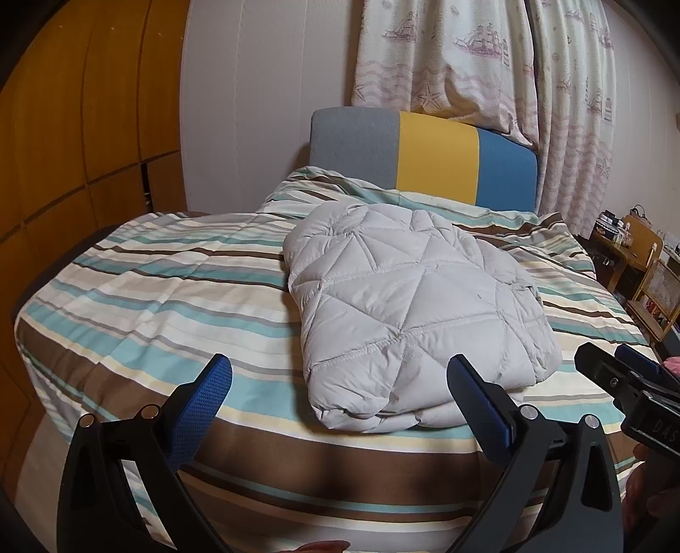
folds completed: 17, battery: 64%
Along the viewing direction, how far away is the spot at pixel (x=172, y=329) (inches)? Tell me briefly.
Estimated at 11.6 inches.
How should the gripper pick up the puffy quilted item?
Pinch a thick fold of the fabric gently and lift slowly so it doesn't snag or slip.
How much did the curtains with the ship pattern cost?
I can't tell the price of the curtains from a photo.
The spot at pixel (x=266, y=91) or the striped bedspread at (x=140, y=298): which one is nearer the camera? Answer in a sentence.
The striped bedspread at (x=140, y=298) is nearer.
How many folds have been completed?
17 folds
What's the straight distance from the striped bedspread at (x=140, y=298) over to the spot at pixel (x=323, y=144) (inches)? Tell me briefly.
Around 37.4 inches.
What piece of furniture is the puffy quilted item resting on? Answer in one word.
Bed
